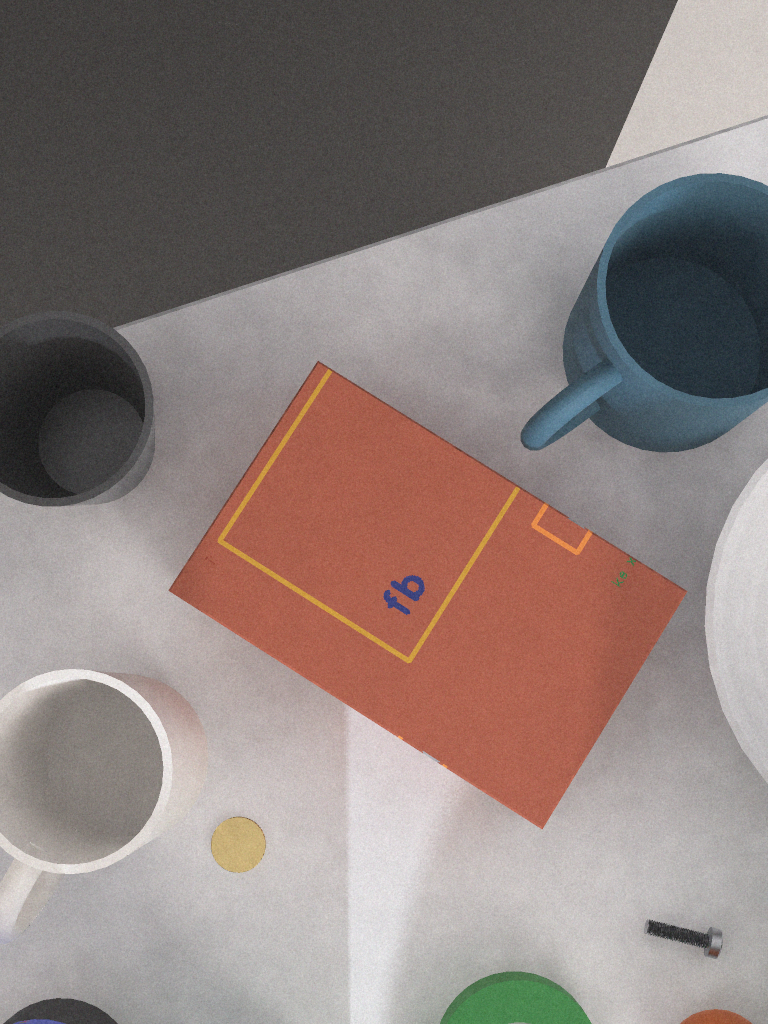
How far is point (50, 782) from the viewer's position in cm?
60.4

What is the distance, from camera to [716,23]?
1.605m

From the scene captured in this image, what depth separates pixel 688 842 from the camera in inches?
23.89

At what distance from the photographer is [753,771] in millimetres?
610

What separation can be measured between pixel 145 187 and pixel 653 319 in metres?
0.523

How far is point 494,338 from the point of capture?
630 millimetres

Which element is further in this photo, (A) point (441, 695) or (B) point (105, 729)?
(B) point (105, 729)

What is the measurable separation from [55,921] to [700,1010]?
253 mm

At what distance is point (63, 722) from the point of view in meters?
0.607

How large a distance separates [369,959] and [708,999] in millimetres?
132

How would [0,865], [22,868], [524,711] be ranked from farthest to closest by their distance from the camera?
[0,865], [524,711], [22,868]

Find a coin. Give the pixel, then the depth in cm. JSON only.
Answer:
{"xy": [238, 844], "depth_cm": 60.4}

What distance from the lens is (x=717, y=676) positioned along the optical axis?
56.8 cm

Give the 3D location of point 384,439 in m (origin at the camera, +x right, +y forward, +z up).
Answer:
(0.000, 0.561, 0.026)

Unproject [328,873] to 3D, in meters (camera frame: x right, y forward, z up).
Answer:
(-0.022, 0.605, -0.141)

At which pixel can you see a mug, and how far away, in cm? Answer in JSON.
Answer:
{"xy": [88, 778], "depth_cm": 60.4}

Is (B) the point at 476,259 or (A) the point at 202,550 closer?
(A) the point at 202,550

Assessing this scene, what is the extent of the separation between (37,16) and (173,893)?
44.4cm

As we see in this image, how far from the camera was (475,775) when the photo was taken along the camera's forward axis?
54.7cm
